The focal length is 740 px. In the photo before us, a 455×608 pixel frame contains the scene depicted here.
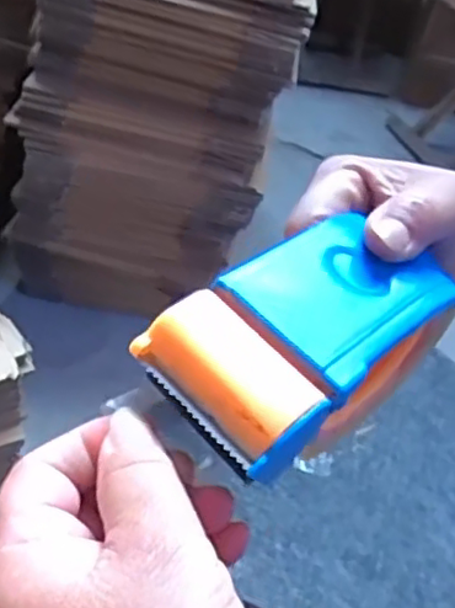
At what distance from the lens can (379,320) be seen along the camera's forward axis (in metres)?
0.271

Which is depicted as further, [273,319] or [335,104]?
[335,104]

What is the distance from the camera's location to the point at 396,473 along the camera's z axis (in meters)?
0.922

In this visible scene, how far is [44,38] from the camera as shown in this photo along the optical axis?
0.865 meters

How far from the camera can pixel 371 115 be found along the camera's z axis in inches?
66.07

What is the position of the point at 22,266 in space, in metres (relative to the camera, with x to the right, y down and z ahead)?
(-0.294, -0.054, 1.042)

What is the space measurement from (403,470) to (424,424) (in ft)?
0.343

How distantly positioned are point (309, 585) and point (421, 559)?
13.5 centimetres

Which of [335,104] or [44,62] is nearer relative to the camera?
[44,62]

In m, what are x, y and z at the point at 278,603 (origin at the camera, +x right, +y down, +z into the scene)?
(0.050, 0.302, 0.766)

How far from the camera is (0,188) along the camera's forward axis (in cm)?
104.2

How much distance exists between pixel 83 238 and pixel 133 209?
84 mm

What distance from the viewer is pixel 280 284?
272 mm

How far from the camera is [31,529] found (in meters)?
0.209

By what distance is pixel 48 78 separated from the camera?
2.907ft

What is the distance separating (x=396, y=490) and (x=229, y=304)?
70.5 cm

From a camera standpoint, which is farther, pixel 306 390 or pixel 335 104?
pixel 335 104

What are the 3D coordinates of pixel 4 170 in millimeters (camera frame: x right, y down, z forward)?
(-322, -192, 1037)

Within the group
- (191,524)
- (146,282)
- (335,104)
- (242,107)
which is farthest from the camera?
(335,104)

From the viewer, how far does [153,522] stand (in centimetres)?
19.9

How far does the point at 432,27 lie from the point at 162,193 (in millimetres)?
841

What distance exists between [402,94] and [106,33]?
3.777ft

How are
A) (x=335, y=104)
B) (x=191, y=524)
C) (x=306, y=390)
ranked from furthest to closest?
(x=335, y=104) → (x=306, y=390) → (x=191, y=524)
